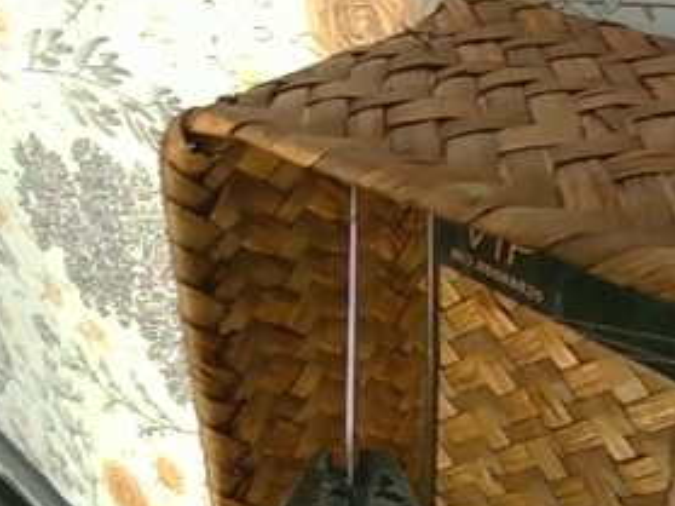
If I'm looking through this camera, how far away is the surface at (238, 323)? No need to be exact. 22 cm.
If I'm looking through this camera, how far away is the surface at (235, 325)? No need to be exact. 22 cm.
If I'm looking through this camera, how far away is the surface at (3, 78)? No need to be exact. 41 cm.
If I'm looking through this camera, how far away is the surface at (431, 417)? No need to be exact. 29 cm.
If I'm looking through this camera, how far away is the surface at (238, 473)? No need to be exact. 24 cm.
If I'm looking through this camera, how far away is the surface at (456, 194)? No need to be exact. 14 cm.
